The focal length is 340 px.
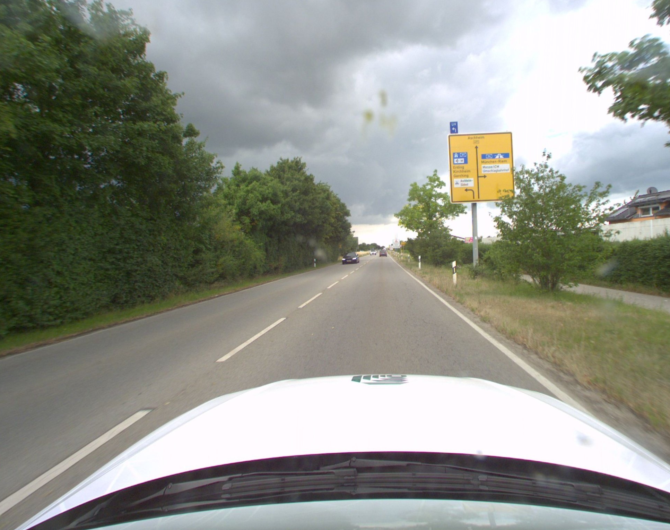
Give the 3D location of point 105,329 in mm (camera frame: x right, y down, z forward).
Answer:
(-5395, 1489, 8876)

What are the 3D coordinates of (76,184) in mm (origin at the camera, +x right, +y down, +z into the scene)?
(-6531, -2060, 9406)

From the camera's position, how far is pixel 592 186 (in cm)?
767

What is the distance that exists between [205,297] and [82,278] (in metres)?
4.70

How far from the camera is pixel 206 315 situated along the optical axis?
9.59 m

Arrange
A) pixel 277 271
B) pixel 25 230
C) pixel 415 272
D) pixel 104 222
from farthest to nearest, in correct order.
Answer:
pixel 277 271 → pixel 415 272 → pixel 104 222 → pixel 25 230

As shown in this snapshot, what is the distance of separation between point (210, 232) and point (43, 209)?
678cm

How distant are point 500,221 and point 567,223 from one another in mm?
1582

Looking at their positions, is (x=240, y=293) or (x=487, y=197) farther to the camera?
(x=487, y=197)

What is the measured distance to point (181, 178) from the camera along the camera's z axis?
12.6 meters

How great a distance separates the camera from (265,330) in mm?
6922

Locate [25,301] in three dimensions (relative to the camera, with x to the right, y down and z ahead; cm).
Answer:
(-673, 77, 835)

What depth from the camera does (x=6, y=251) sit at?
779cm

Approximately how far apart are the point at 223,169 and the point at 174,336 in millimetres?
8842

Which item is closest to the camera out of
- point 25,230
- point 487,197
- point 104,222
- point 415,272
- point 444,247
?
point 25,230

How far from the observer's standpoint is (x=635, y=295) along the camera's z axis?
981 cm

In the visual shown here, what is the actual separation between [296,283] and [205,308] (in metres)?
6.79

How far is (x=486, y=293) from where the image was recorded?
9.40 meters

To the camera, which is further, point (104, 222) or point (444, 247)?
point (444, 247)

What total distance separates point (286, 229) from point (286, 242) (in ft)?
7.53

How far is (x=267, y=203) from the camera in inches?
894

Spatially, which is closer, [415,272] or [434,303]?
[434,303]

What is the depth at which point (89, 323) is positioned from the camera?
928 centimetres
